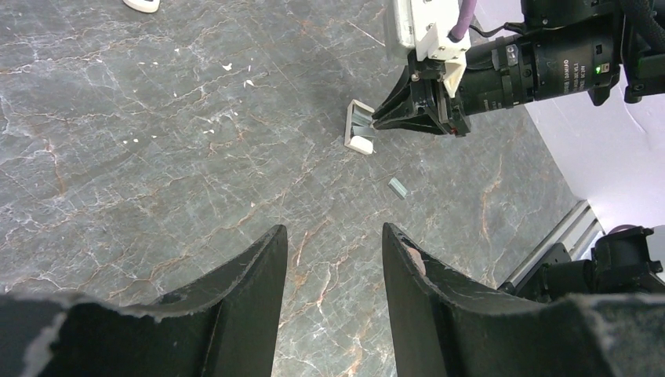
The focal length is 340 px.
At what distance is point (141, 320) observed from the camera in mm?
41

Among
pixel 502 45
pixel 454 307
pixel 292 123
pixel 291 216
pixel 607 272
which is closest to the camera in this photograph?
pixel 454 307

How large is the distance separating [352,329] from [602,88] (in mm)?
284

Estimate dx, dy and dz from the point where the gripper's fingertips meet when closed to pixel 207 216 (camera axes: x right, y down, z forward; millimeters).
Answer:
(-103, 3, 124)

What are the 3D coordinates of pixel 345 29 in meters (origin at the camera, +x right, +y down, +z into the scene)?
(0.010, -0.215, 0.454)

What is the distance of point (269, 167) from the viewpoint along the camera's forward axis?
31.9 cm

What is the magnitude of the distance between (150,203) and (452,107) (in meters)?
0.243

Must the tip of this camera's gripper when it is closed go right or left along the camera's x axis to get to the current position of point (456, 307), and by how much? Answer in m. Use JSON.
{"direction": "right", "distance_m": 0.023}

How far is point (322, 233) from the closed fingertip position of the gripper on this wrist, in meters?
0.179

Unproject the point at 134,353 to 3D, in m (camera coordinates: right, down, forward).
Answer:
(-0.026, 0.021, 0.043)

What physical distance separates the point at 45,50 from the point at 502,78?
34.6 centimetres

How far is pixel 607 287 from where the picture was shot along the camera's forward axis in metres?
0.402

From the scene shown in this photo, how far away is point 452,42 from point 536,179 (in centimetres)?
51.3

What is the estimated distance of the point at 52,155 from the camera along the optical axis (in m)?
0.230

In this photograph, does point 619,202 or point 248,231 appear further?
point 619,202

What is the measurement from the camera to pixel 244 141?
314 millimetres

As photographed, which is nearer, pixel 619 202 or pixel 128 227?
pixel 128 227

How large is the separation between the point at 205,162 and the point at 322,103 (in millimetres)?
155

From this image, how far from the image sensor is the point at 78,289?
214 mm

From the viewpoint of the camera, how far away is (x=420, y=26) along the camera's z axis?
0.701 ft

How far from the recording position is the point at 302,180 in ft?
1.096

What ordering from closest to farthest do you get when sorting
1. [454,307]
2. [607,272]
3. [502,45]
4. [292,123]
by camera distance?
1. [454,307]
2. [502,45]
3. [292,123]
4. [607,272]

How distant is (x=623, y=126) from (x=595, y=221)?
0.197m

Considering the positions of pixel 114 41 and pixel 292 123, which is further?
pixel 292 123

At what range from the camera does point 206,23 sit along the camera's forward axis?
0.336m

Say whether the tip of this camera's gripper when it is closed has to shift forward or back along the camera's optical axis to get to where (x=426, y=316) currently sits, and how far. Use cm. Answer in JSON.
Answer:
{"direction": "back", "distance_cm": 7.4}

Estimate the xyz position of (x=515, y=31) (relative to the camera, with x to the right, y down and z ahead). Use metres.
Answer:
(0.139, -0.123, 0.262)
